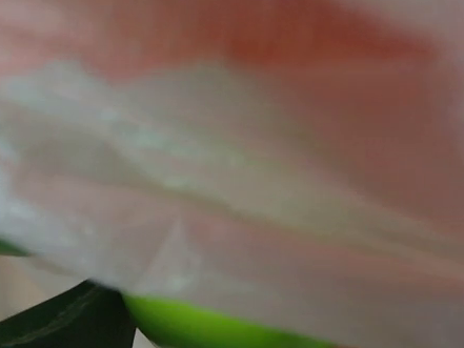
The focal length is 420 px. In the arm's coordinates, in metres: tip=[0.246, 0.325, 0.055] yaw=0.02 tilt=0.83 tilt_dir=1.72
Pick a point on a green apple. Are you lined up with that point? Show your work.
Green apple: pixel (227, 339)
Where the gripper would land if lowered vertically: (263, 251)
Gap right in the picture ~ 0.002 m
Gap up in the picture ~ -0.011 m
Picture right, in the arm's axes = (cos(yaw), sin(yaw)) = (cos(0.02), sin(0.02)) = (1.000, 0.020)
Picture up, in the arm's axes = (-sin(yaw), cos(yaw)) = (-0.020, 1.000)
Move = gap right * picture right + gap up * picture up = 0.002 * (1.000, 0.020) + (-0.011) * (-0.020, 1.000) = (0.002, -0.011) m
New position = tip + move = (0.246, 0.325) + (0.002, -0.011) = (0.248, 0.314) m
Distance to move = sqrt(0.002**2 + (-0.011)**2) = 0.011 m
Lined up (within 0.02 m)? 0.011 < 0.02, so yes
